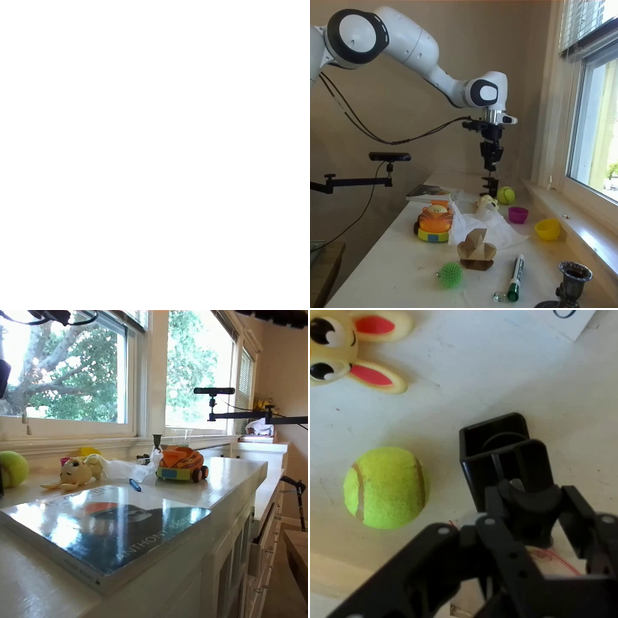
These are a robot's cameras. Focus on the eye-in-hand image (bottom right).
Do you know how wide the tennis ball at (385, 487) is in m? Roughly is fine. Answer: About 0.06 metres, judging by the image.
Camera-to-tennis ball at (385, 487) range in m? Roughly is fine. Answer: The depth is 0.21 metres.
